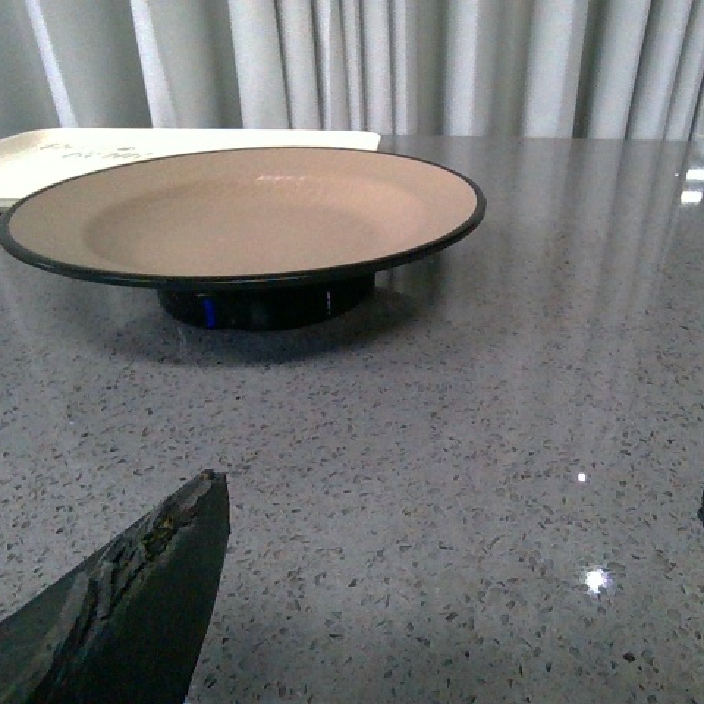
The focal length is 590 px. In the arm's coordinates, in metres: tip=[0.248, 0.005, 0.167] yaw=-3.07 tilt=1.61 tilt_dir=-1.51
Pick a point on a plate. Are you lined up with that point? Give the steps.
Plate: pixel (244, 213)
Going straight down, the gripper lands at: (448, 690)
Offset right in the image: about -0.105 m
Offset up in the image: about 0.269 m
Image right, in the arm's axes = (cos(yaw), sin(yaw)) = (cos(-3.07), sin(-3.07)) = (-0.997, -0.072)
Image up, in the arm's axes = (-sin(yaw), cos(yaw)) = (0.072, -0.997)
Move = offset right * image right + offset up * image up = -0.105 * (-0.997, -0.072) + 0.269 * (0.072, -0.997) = (0.124, -0.261) m
New position = tip + move = (0.248, 0.005) + (0.124, -0.261) = (0.372, -0.256) m
Length of the move = sqrt(0.124^2 + (-0.261)^2) = 0.289 m
Lined up (within 0.02 m)? 0.289 >= 0.02, so no
